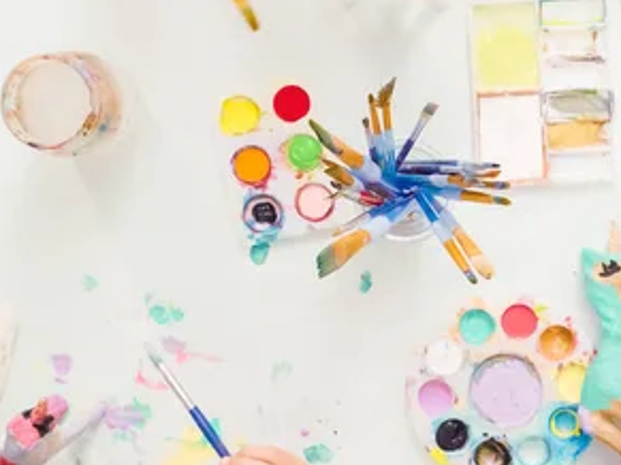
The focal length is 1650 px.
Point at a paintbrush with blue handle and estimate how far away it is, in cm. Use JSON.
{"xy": [190, 406], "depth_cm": 112.5}
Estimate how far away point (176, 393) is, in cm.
113.8
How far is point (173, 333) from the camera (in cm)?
115.6
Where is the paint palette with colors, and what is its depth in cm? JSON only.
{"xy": [502, 395], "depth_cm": 114.3}
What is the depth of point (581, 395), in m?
1.14
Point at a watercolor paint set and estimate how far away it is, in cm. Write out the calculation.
Pixel: (543, 88)
Opposite edges: (532, 1), (553, 182)
Size in pixels = sqrt((553 - 532)^2 + (182 - 1)^2) = 182 px
Physical size ≈ 12.7 cm
Depth = focal length * physical size / size in pixels = 1650 * 12.7 / 182 = 115.1 cm
